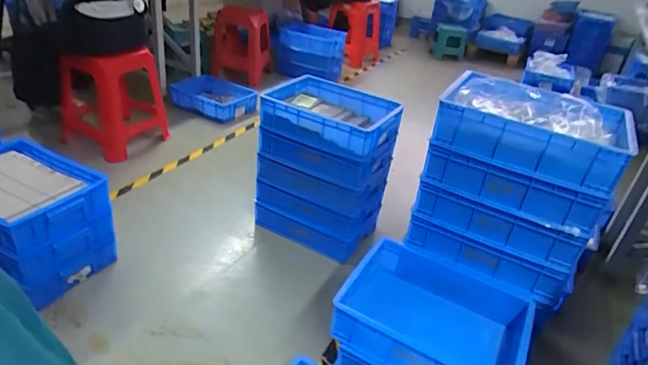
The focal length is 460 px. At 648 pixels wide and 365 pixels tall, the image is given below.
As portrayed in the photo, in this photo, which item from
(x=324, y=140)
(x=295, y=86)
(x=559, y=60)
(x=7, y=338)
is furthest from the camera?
(x=559, y=60)

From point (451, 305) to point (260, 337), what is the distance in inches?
21.51

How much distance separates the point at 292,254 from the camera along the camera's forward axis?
170.2 centimetres

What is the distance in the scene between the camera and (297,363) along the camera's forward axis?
1082 mm

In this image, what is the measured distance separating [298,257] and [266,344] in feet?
1.403

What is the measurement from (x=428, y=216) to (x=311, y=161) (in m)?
0.452

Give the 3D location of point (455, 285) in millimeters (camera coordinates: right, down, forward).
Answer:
(338, 265, 1180)

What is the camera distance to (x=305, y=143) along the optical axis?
4.764 ft

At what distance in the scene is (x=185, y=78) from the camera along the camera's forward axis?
269.3 centimetres

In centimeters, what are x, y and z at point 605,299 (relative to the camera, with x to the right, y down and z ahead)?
(98.3, 40.9, 160.2)

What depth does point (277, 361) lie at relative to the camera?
128.2cm

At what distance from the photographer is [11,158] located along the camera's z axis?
136.0 cm

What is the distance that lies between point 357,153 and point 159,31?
162.4 centimetres

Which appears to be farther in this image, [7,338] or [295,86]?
[295,86]

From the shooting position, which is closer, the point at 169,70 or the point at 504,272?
the point at 504,272

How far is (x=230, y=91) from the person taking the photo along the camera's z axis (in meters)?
2.574

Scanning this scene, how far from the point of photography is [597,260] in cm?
166.0

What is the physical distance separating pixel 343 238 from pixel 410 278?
13.67 inches

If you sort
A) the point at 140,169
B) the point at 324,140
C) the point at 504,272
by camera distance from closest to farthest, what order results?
the point at 504,272 < the point at 324,140 < the point at 140,169

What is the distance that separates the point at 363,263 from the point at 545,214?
43.1 centimetres

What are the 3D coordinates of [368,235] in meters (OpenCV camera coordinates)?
(0.166, 0.199, 1.726)

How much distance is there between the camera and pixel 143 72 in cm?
203.4

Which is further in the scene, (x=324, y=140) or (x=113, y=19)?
(x=113, y=19)
